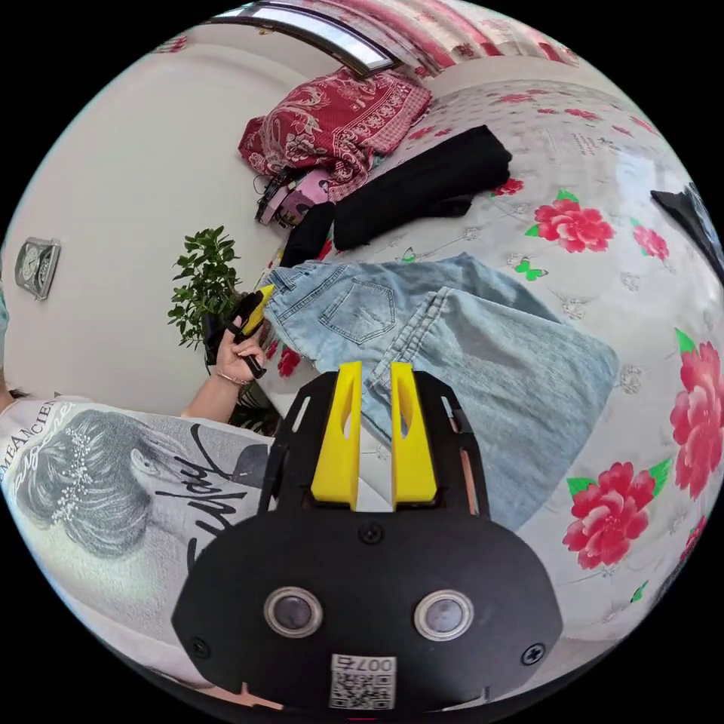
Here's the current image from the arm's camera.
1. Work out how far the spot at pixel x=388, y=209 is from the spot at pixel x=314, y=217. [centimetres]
53.7
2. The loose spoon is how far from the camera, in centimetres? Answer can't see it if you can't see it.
can't see it
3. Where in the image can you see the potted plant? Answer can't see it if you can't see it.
x=202, y=283
